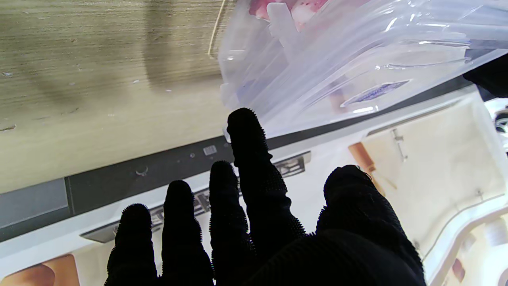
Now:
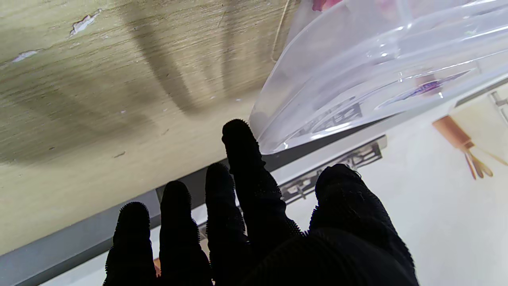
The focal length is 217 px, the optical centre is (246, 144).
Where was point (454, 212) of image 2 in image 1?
hidden
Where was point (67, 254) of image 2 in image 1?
out of view
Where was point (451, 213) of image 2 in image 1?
hidden
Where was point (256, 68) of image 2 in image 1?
[189, 60]
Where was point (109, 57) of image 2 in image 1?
out of view
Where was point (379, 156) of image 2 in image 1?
[303, 169]
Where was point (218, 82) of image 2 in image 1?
[141, 64]
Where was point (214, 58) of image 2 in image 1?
[137, 36]
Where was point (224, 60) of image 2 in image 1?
[150, 41]
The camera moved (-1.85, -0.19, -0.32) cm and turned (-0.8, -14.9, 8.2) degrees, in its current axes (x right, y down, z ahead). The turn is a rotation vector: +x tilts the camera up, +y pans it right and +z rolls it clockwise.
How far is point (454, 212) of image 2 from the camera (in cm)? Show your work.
Same point in image 1: hidden, so can't triangulate
Estimated depth ≈ 44.8 cm
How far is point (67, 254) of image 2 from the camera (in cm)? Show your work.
Same point in image 1: out of view, so can't triangulate
Estimated depth ≈ 42.0 cm
